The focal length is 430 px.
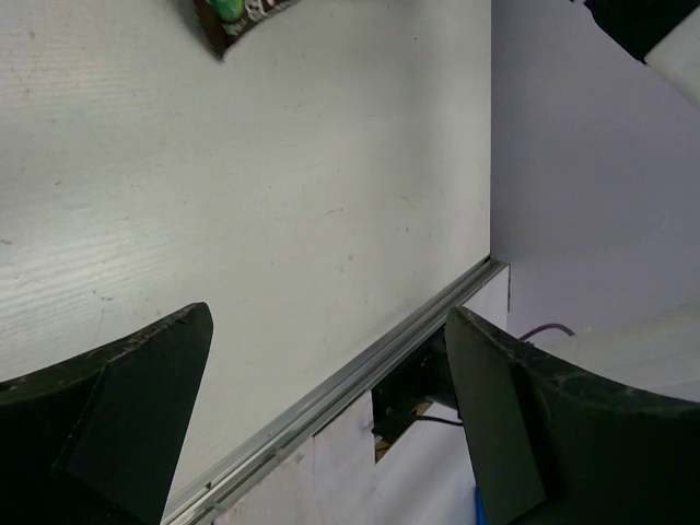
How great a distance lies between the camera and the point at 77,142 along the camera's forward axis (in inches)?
8.73

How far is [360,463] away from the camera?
0.485 metres

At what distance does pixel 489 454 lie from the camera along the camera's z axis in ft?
0.344

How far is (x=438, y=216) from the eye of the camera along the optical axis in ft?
1.741

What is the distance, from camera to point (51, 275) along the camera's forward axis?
8.77 inches

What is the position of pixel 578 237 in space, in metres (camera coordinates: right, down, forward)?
(0.362, -0.044, 0.653)

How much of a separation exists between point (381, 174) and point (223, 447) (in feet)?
0.931

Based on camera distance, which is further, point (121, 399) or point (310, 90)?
point (310, 90)

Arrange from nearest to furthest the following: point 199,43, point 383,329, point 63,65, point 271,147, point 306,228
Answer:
point 63,65
point 199,43
point 271,147
point 306,228
point 383,329

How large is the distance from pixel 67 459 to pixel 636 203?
2.287 ft

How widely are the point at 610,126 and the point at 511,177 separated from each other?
150 millimetres

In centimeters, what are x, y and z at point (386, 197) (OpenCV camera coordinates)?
(4.6, -7.1, 44.1)

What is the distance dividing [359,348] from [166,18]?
328mm

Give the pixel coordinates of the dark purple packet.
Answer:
(234, 13)

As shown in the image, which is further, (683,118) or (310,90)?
(683,118)

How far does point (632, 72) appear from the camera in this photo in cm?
53.7

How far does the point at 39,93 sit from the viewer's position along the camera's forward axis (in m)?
0.207

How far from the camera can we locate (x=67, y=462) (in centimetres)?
7.4
